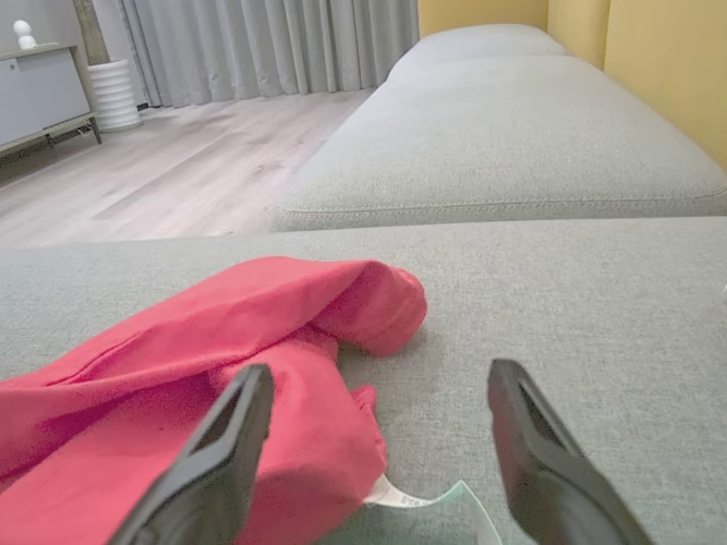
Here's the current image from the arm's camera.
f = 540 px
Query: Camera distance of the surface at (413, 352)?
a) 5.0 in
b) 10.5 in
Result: b)
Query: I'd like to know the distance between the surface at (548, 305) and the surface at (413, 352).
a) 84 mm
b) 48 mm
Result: a)
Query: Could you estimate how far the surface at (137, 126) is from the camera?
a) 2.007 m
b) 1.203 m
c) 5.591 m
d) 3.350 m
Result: d)
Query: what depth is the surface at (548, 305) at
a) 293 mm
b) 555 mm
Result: a)
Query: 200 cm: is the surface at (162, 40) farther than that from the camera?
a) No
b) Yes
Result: b)
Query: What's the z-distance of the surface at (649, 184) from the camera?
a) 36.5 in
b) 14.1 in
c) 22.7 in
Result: c)
